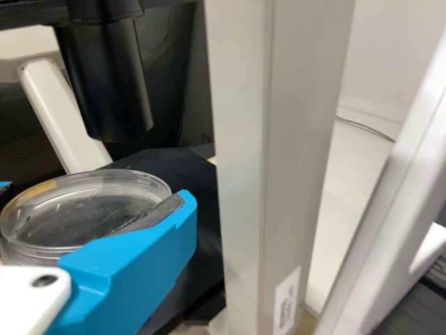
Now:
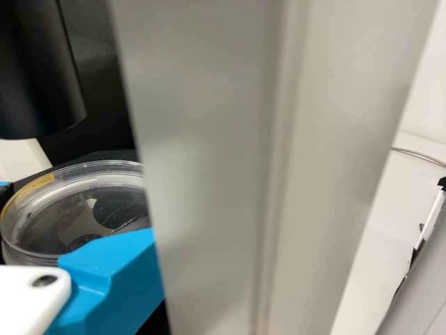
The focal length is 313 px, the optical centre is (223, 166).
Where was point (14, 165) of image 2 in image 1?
[87, 160]
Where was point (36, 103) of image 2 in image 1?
[126, 119]
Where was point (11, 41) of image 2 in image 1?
[116, 83]
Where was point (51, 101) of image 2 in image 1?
[135, 118]
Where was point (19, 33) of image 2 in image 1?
[121, 78]
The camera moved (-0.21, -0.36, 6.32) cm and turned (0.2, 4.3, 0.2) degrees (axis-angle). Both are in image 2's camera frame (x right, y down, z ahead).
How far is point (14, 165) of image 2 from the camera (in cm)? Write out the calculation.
Match in image 1: (87, 160)
Lens distortion: small
With the camera's turn undone = (87, 160) rotated by (-0.2, -4.3, -0.2) degrees = (58, 161)
Disparity in x = 58 - 14 = 44 px
Pixels from centre = 58 - 223 = -165 px
Depth = (focal length × move right - pixels from centre × move ahead) / disparity = (313 × (-0.21) - (-165) × 6.32) / 44 = (-65.73 - (-1042.8)) / 44 = 977.07 / 44 = 22.2 cm
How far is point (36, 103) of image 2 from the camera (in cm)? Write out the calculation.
Match in image 1: (126, 119)
Lens distortion: small
With the camera's turn undone = (126, 119) rotated by (-0.2, -4.3, -0.2) degrees = (99, 119)
Disparity in x = 99 - 36 = 63 px
Pixels from centre = 99 - 223 = -124 px
Depth = (focal length × move right - pixels from centre × move ahead) / disparity = (313 × (-0.21) - (-124) × 6.32) / 63 = (-65.73 - (-783.68)) / 63 = 717.95 / 63 = 11.4 cm
